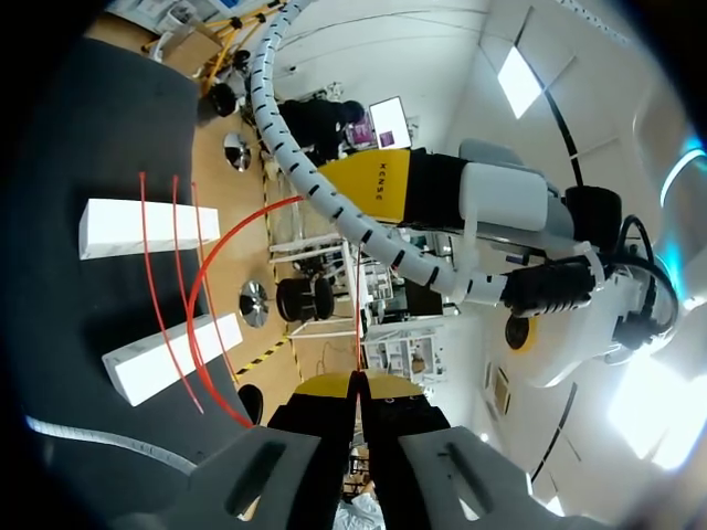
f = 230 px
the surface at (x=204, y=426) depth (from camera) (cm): 34.4
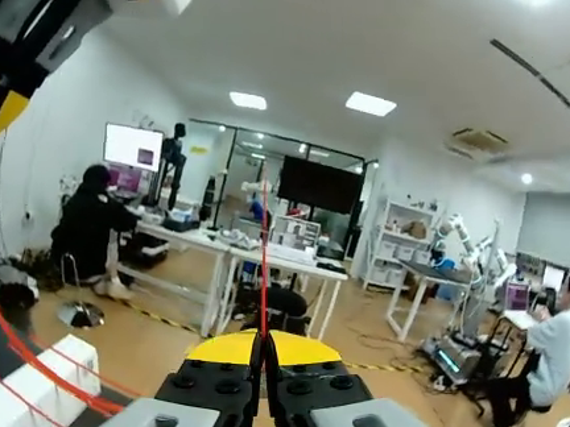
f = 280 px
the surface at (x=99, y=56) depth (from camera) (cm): 237.5
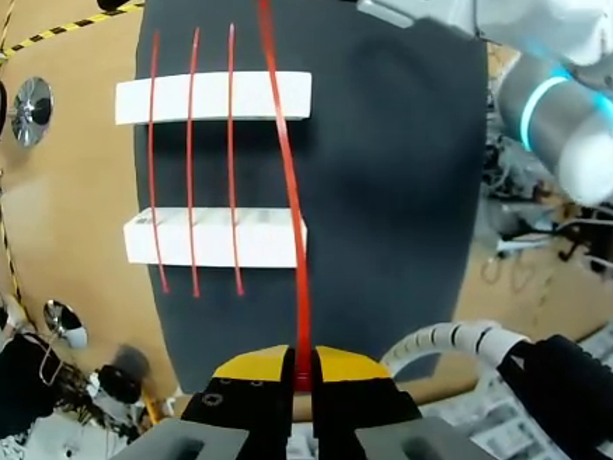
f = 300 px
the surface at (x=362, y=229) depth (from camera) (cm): 56.1
